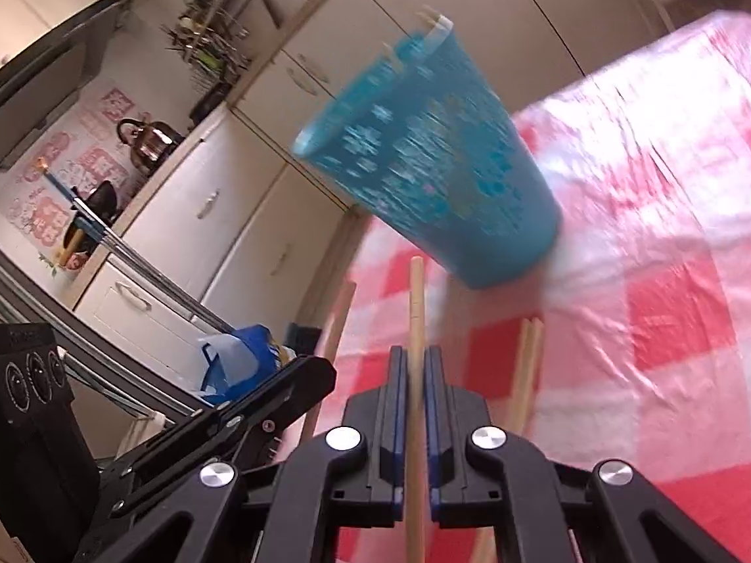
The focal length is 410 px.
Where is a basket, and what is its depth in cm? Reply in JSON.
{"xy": [433, 177], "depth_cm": 22.2}
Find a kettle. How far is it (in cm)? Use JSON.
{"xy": [148, 137], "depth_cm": 137.6}
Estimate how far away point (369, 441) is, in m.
0.082
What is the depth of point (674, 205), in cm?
21.1
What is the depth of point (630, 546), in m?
0.046
